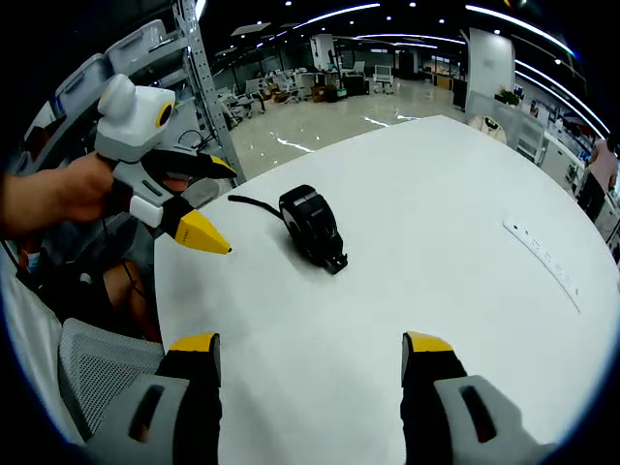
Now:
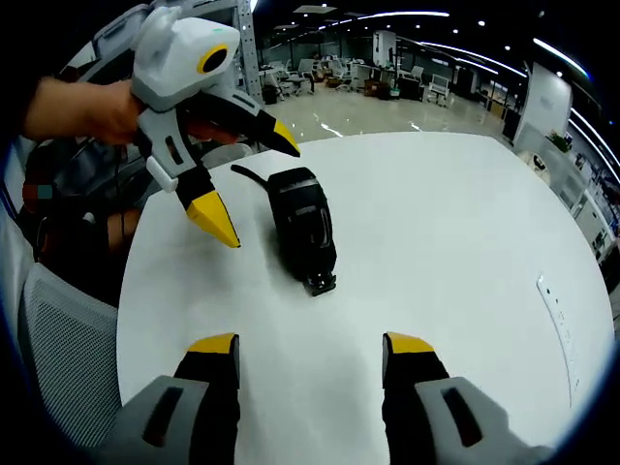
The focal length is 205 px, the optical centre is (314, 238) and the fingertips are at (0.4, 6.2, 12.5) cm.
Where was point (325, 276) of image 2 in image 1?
[338, 257]
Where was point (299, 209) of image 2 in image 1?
[313, 213]
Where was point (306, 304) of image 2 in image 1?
[330, 282]
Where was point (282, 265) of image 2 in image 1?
[303, 260]
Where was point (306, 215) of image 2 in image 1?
[318, 215]
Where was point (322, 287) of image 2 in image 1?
[339, 265]
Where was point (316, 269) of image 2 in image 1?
[330, 255]
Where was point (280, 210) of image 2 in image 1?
[298, 218]
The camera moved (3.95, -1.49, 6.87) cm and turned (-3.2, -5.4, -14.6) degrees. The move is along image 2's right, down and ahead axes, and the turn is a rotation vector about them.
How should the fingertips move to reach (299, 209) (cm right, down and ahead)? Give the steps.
Match in image 1: (313, 213)
Lens distortion: small
Without the rotation = (313, 213) rotated by (3.2, 5.4, 14.6) degrees = (340, 204)
Shift in x = 340 - 299 = 41 px
Pixels from centre = 340 - 314 = 26 px
Depth = (focal length * move right - pixels from centre * move ahead) / shift = (205 * 3.95 - 26 * 6.87) / 41 = (809.75 - 178.62) / 41 = 631.13 / 41 = 15.4 cm
Right of the camera = (x - centre x) * depth / focal length = (299 - 314) * 15.4 / 205 = -1.1 cm
Down from the camera = (y - centre y) * depth / focal length = (209 - 238) * 15.4 / 205 = -2.2 cm
From the fingertips = (right, down, depth) - fingertips = (-1.1, -2.2, 15.4) - (0.4, 6.2, 12.5) = (-1.5, -8.4, 2.9) cm
Between the fingers? no
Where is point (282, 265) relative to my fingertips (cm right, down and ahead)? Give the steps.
Match in image 1: (303, 260)
Lens distortion: small
Without the rotation = (303, 260) rotated by (3.2, 5.4, 14.6) degrees = (318, 248)
Shift in x = 318 - 282 = 36 px
Pixels from centre = 318 - 314 = 4 px
Depth = (focal length * move right - pixels from centre * move ahead) / shift = (205 * 3.95 - 4 * 6.87) / 36 = (809.75 - 27.48) / 36 = 782.27 / 36 = 21.7 cm
Right of the camera = (x - centre x) * depth / focal length = (282 - 314) * 21.7 / 205 = -3.4 cm
Down from the camera = (y - centre y) * depth / focal length = (265 - 238) * 21.7 / 205 = 2.9 cm
From the fingertips = (right, down, depth) - fingertips = (-3.4, 2.9, 21.7) - (0.4, 6.2, 12.5) = (-3.8, -3.3, 9.2) cm
Between the fingers? no
